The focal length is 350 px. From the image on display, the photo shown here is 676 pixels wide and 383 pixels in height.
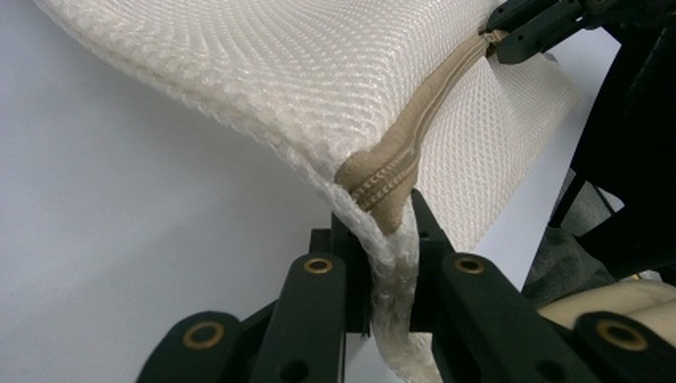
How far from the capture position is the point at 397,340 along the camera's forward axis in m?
0.08

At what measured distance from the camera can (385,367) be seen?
3.78 inches

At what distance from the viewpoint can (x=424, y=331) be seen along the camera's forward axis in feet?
0.26

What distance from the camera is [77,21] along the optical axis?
0.09 metres

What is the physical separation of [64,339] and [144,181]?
47 millimetres

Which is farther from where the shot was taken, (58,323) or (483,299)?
(58,323)

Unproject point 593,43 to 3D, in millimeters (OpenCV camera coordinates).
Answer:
(269, -155, 360)

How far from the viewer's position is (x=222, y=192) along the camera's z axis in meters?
0.12

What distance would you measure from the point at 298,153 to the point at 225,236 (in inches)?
1.84

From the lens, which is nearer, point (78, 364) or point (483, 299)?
point (483, 299)

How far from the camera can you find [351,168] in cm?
8.1

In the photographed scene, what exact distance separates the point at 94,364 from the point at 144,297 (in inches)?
0.71

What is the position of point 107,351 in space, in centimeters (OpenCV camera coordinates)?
(-5.8, 4.0, 8.6)

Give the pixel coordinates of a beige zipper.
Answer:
[413,136]

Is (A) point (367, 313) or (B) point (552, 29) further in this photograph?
(B) point (552, 29)

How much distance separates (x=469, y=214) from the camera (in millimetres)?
147

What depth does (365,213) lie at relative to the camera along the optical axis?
3.13 inches

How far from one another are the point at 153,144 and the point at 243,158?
0.03 metres
